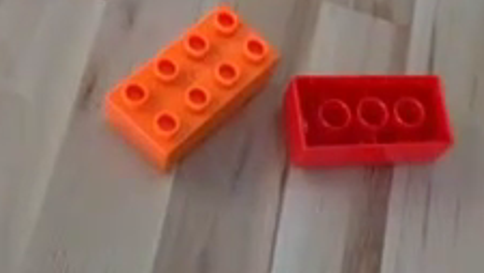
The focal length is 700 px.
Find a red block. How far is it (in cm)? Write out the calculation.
Pixel: (360, 121)
Edges: (285, 121), (448, 121)
Span in pixels = 448 - 285 = 163 px
Actual span ≈ 6.8 cm
Depth = focal length · actual span / span in pixels = 700 · 6.8 / 163 = 29.2 cm
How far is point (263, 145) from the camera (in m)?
0.288
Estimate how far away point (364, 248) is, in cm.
28.8
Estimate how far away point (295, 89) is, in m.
0.273
